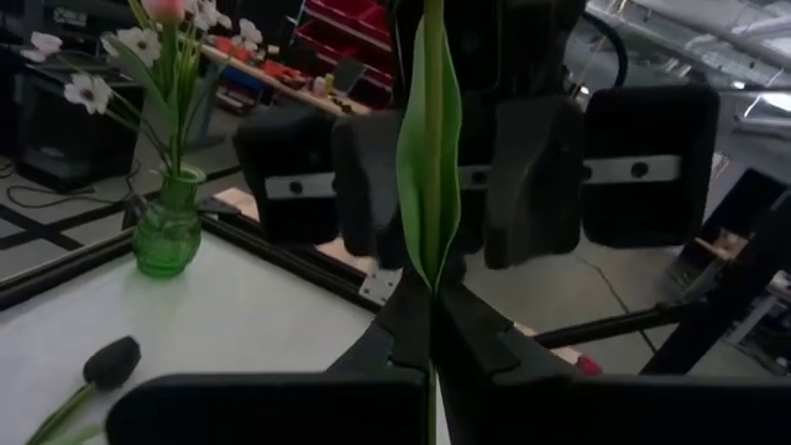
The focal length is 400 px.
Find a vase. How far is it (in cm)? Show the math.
Location: (166, 239)
Opposite edges: (140, 220), (199, 223)
Apparent size = sqrt((199 - 140)^2 + (223 - 220)^2) = 59 px
Physical size ≈ 6.6 cm
Distance from the camera = focal length * physical size / apparent size = 400 * 6.6 / 59 = 44.7 cm
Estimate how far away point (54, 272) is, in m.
0.42
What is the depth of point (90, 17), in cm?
298.5
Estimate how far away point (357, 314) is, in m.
0.59
